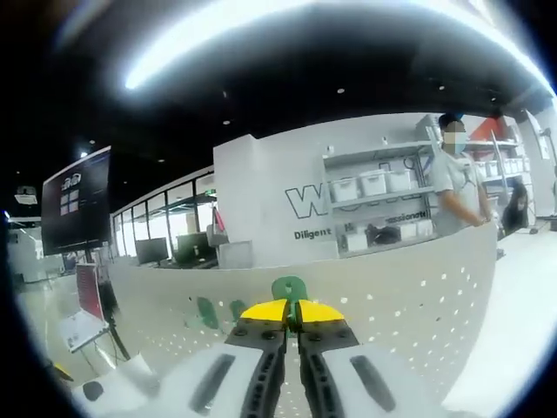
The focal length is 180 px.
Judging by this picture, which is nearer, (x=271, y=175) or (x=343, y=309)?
(x=343, y=309)

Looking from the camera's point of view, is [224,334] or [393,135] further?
[393,135]

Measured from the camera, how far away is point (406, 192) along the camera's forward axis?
5.796 ft

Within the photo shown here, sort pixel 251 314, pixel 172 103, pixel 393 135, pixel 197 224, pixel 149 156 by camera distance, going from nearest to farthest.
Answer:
1. pixel 251 314
2. pixel 172 103
3. pixel 393 135
4. pixel 149 156
5. pixel 197 224

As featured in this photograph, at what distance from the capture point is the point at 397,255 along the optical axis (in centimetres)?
13.7

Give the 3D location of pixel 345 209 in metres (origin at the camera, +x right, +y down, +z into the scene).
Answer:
(0.782, -0.070, 2.539)

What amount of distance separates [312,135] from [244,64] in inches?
60.49

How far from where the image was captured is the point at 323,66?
5.085 feet

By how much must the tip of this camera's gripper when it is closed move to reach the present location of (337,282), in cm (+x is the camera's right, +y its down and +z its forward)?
(3.0, 0.4, 2.1)

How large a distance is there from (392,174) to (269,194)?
1780mm

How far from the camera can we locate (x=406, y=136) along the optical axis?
2266mm

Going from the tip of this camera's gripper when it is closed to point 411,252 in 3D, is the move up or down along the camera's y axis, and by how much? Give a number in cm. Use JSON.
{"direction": "up", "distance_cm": 2.2}

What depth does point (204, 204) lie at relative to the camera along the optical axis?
3.77 m

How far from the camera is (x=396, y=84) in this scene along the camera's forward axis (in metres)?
1.73

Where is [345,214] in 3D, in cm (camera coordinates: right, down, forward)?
(79.5, 0.4, 254.0)

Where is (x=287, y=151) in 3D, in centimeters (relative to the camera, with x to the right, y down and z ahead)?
(-3.6, -97.0, 275.5)

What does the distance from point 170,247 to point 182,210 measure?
1.09 meters

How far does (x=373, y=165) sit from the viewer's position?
7.844ft

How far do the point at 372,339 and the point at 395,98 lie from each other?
303.4 centimetres

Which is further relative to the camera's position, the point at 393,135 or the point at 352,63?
the point at 393,135

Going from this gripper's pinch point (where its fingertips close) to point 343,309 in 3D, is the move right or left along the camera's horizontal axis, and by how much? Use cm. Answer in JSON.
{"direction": "right", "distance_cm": 3.7}

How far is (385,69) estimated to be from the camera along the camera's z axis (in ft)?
4.95

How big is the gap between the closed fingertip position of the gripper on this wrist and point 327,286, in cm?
3.2

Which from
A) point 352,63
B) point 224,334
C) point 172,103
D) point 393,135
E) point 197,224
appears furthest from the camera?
point 197,224

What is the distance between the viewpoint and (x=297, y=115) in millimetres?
2467

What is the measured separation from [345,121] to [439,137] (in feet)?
4.74

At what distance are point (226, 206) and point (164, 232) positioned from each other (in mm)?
2765
